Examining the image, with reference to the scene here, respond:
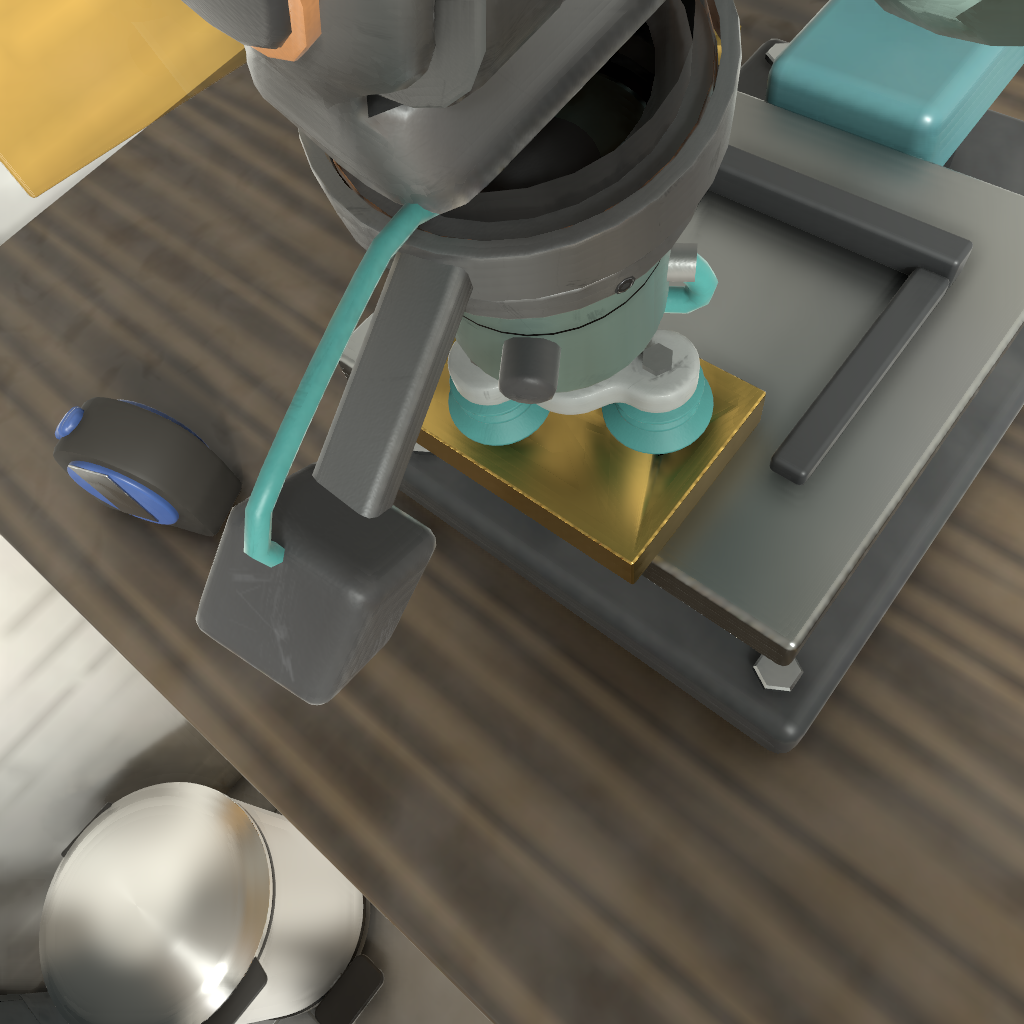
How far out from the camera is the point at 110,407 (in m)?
0.38

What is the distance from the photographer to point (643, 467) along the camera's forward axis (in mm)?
247

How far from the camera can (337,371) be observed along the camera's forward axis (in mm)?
455

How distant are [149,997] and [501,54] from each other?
95.8 cm

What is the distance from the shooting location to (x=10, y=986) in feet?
3.58

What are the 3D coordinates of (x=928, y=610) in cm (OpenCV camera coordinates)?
(17.5, 4.1, 35.1)

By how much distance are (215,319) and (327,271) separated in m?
0.07

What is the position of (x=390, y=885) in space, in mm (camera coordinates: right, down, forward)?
(-48, 148, 333)

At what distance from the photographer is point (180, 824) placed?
0.88 m

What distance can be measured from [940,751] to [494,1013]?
0.20m

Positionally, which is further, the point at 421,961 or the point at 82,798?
the point at 421,961

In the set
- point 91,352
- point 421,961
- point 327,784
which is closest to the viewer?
point 327,784

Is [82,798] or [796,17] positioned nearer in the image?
[796,17]

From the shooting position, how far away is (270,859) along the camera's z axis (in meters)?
0.89

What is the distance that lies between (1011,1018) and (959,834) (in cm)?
5.9

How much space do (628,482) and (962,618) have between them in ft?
0.63

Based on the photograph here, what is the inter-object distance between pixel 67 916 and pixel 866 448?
92.6 centimetres

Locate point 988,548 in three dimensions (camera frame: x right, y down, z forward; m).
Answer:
(0.205, 0.016, 0.360)

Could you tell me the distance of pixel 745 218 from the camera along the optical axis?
0.31 meters

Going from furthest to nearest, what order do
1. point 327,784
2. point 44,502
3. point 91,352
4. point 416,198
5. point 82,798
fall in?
point 82,798
point 91,352
point 44,502
point 327,784
point 416,198

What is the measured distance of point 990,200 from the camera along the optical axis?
0.963ft

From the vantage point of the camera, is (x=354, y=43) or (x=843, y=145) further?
(x=843, y=145)

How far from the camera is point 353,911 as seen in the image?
1107 mm
